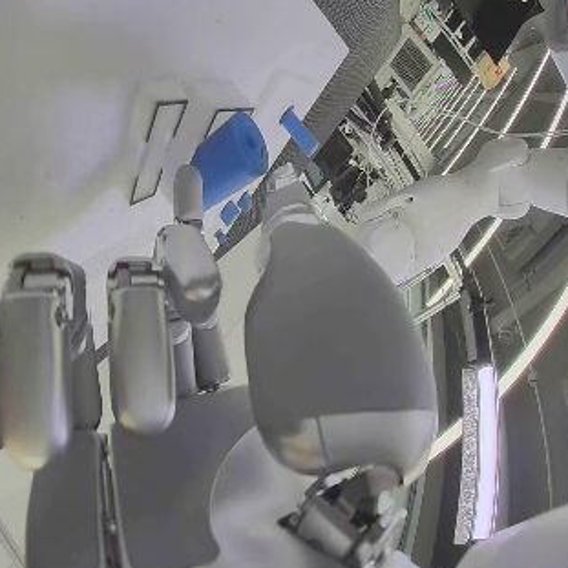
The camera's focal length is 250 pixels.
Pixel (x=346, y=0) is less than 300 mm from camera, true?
yes
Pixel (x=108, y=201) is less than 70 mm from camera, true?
no
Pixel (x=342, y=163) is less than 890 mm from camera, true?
no
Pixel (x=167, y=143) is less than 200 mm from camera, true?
yes
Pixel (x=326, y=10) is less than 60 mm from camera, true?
no
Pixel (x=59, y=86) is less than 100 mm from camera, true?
yes
